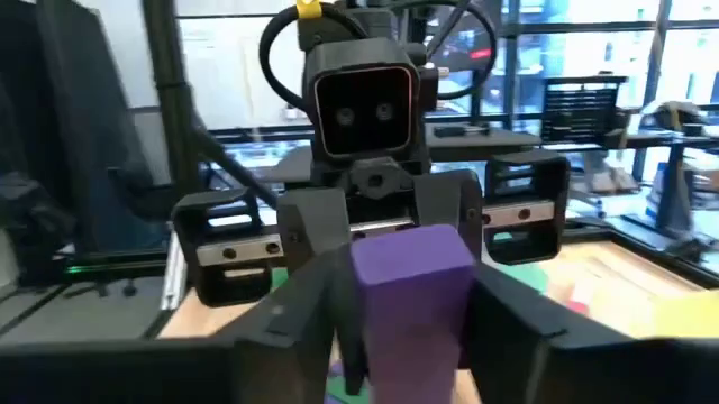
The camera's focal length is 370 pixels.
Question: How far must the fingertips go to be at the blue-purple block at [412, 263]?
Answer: 1.4 inches

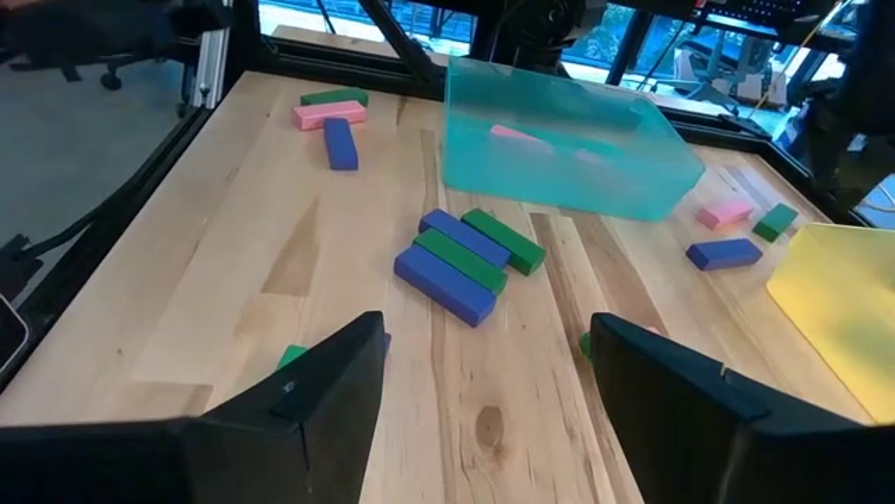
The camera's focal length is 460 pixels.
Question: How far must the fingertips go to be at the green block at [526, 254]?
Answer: 10.3 inches

